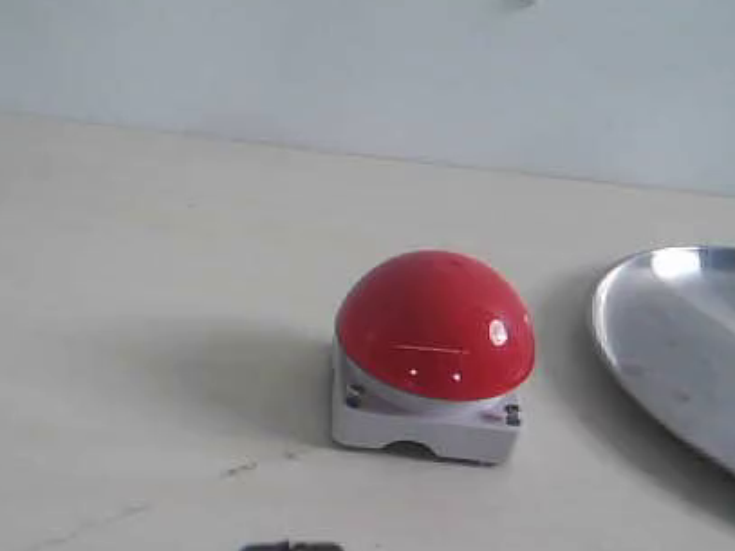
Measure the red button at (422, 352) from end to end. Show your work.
True span ≈ 8.9 cm
Endpoints: (333, 341), (532, 366)
Span in pixels = √((532 − 333)² + (366 − 341)²) = 201 px
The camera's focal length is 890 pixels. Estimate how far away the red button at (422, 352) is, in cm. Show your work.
Distance = focal length × true span / span in pixels = 890 × 8.9 / 201 = 39.4 cm
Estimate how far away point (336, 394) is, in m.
0.403
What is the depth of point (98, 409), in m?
0.411
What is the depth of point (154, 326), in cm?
47.1
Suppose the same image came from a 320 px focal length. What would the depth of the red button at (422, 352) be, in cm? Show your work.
Distance = focal length × true span / span in pixels = 320 × 8.9 / 201 = 14.2 cm
